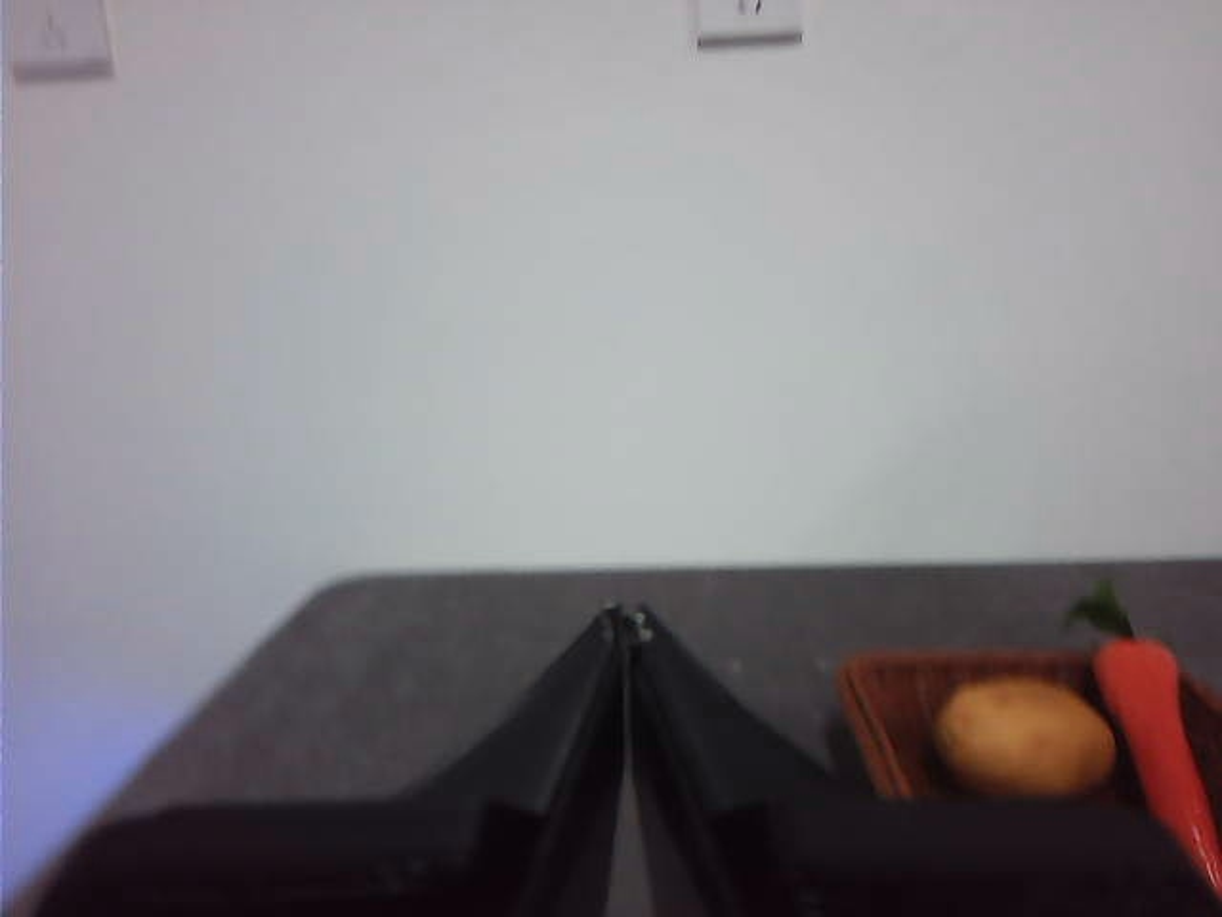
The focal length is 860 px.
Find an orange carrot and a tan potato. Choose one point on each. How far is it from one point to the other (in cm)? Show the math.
Orange carrot: pixel (1135, 669), depth ≈ 46.8 cm
Tan potato: pixel (1012, 736), depth ≈ 43.1 cm
Gap across the image ≈ 8.6 cm
Depth gap = 46.8 − 43.1 = 3.7 cm
Total distance = √(gap across the image² + depth gap²) = √(8.6² + 3.7²) = 9.4 cm
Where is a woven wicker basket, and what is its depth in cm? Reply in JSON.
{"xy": [892, 692], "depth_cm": 50.8}
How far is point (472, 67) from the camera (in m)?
0.73
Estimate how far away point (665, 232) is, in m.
0.76
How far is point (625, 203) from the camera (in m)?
0.76
